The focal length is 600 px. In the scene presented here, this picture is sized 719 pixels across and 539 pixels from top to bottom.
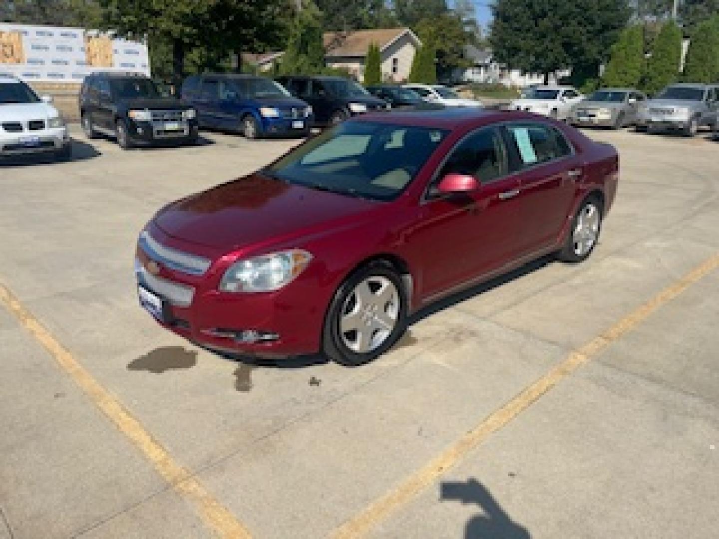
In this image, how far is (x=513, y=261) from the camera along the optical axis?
5008mm

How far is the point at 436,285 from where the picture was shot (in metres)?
4.26

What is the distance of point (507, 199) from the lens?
4.66m

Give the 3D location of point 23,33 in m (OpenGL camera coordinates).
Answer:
(-17.23, 12.10, -30.88)

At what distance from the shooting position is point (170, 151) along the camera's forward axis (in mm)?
13836

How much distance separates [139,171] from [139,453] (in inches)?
358

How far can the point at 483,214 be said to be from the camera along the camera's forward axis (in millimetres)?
4465

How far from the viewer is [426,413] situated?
340cm

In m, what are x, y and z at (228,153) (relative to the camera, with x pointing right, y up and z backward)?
(-3.00, 2.66, -13.78)

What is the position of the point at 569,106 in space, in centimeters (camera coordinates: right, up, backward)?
(782, 608, -2238)

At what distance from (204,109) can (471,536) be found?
16694 millimetres

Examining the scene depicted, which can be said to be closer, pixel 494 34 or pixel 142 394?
pixel 142 394

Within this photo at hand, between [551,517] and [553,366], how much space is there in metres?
1.43

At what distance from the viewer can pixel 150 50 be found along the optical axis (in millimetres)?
33500

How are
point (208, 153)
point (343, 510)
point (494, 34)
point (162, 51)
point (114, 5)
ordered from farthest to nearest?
point (494, 34), point (162, 51), point (114, 5), point (208, 153), point (343, 510)

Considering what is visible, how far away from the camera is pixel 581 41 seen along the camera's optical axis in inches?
1658

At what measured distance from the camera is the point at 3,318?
15.1 ft

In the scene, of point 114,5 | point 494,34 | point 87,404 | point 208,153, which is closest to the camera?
point 87,404

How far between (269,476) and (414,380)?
1.20 m

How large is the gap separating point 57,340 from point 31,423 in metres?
1.08

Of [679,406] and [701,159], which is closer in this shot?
[679,406]

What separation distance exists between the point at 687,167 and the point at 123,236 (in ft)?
38.9

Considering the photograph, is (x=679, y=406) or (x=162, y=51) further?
(x=162, y=51)
